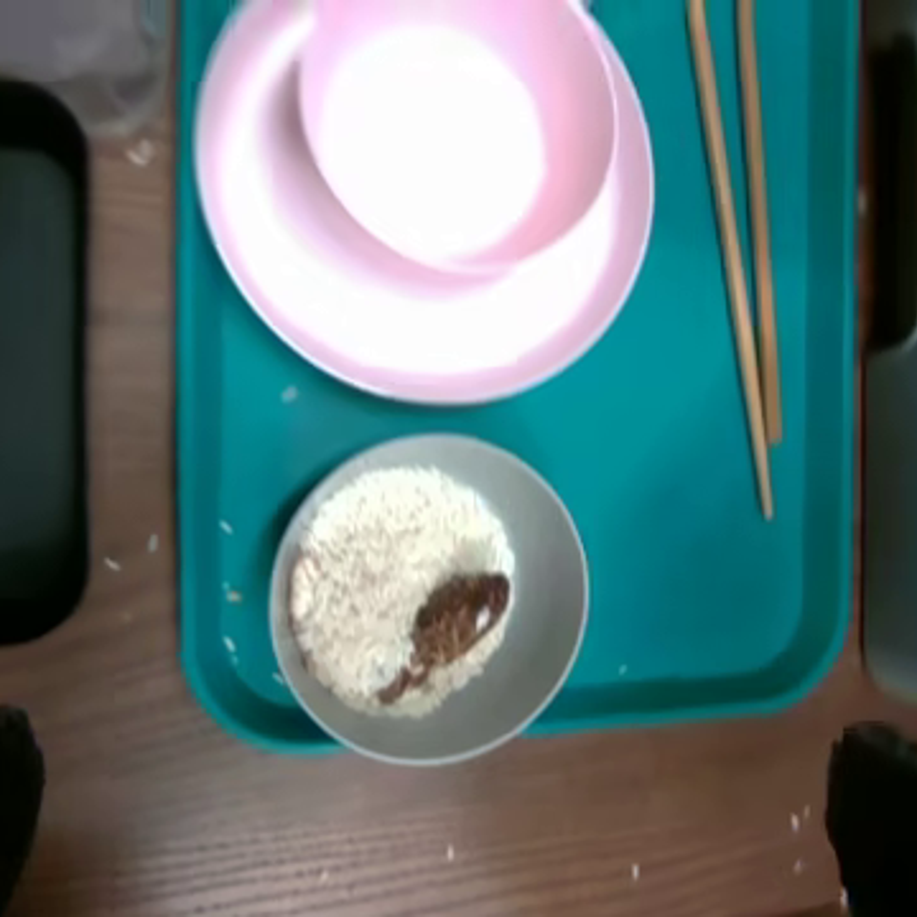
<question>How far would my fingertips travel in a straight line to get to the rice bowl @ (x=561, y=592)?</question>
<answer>9.4 in</answer>
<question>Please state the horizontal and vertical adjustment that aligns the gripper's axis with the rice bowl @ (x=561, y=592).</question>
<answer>1.9 in to the right / 4.7 in down</answer>
